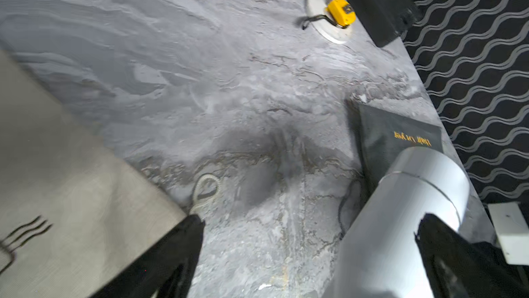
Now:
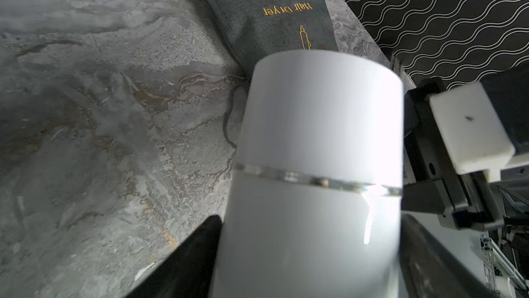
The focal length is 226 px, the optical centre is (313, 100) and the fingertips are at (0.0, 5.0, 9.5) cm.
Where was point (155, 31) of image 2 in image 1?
[323, 120]
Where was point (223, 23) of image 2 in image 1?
[365, 132]
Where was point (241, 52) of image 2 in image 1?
[370, 157]
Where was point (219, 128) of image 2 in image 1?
[336, 206]
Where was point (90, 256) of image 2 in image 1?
[248, 249]
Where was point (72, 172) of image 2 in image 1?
[261, 187]
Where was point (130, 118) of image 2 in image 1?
[295, 169]
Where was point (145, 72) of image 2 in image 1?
[311, 144]
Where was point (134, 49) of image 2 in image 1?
[311, 127]
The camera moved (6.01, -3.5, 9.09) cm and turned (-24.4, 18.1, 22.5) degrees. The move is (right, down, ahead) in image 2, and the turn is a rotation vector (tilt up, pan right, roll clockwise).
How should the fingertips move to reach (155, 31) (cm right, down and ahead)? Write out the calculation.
In image 1: (323, 120)
Lens distortion: small
Corrected for the turn = (323, 120) rotated by (24.4, -18.1, -22.5) degrees = (237, 31)
Shift in x = 237 - 155 = 82 px
Pixels from centre = 237 - 313 = -76 px
Depth = (focal length * move right - pixels from centre * move ahead) / shift = (226 * 6.01 - (-76) * 9.09) / 82 = (1358.26 - (-690.84)) / 82 = 2049.1 / 82 = 25.0 cm
Right of the camera ~ -17.6 cm
Down from the camera ~ -7.2 cm
Offset = (right, down, depth) - fingertips = (-17.6, -7.2, 25.0) - (0.0, 5.0, 9.5) = (-17.6, -12.2, 15.5) cm
Between the fingers? no
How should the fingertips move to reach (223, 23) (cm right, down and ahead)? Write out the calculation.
In image 1: (365, 132)
Lens distortion: small
Corrected for the turn = (365, 132) rotated by (24.4, -18.1, -22.5) degrees = (283, 27)
Shift in x = 283 - 223 = 60 px
Pixels from centre = 283 - 313 = -30 px
Depth = (focal length * move right - pixels from centre * move ahead) / shift = (226 * 6.01 - (-30) * 9.09) / 60 = (1358.26 - (-272.7)) / 60 = 1630.96 / 60 = 27.2 cm
Right of the camera ~ -10.8 cm
Down from the camera ~ -8.7 cm
Offset = (right, down, depth) - fingertips = (-10.8, -8.7, 27.2) - (0.0, 5.0, 9.5) = (-10.8, -13.7, 17.7) cm
Between the fingers? no
